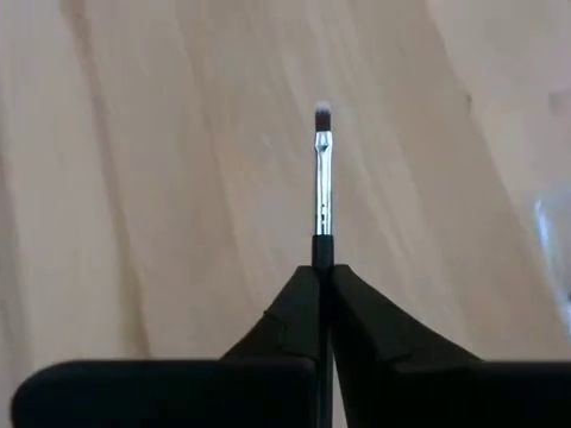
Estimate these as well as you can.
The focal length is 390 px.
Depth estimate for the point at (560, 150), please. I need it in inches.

roughly 8 inches

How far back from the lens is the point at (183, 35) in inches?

roughly 8 inches

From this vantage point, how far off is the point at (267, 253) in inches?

roughly 7 inches

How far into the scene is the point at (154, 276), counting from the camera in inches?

roughly 7 inches

